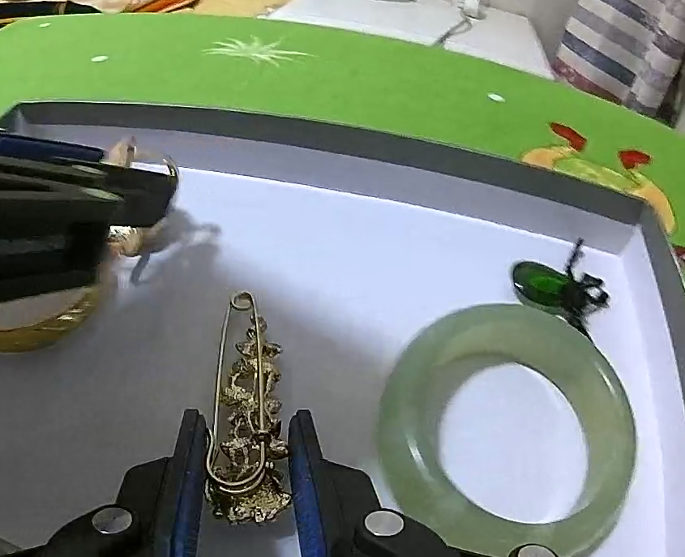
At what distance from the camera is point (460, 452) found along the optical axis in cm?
13.5

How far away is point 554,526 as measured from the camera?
10.4 centimetres

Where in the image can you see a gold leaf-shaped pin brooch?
[245, 403]

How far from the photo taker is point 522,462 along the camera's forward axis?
135mm

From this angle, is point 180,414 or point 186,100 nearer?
point 180,414

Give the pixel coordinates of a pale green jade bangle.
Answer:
(508, 427)

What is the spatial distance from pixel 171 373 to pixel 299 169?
0.334 ft

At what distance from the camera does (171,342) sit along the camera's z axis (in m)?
0.15

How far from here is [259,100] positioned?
10.57 inches

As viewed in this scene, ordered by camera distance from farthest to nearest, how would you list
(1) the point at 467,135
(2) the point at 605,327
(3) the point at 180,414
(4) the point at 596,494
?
(1) the point at 467,135 → (2) the point at 605,327 → (3) the point at 180,414 → (4) the point at 596,494

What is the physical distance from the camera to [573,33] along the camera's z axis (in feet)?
2.65

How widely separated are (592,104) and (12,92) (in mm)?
414

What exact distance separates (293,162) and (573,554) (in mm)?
172

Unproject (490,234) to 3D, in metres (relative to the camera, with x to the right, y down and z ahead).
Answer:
(0.061, -0.018, 0.199)

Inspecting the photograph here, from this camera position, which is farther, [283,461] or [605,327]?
[605,327]

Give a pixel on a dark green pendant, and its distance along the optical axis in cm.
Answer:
[537,282], 17.5 cm

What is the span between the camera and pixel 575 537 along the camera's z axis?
0.344ft

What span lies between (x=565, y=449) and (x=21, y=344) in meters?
0.18

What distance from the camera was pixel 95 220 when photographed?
0.271 feet

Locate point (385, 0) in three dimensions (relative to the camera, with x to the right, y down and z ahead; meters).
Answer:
(0.119, -0.605, 0.977)
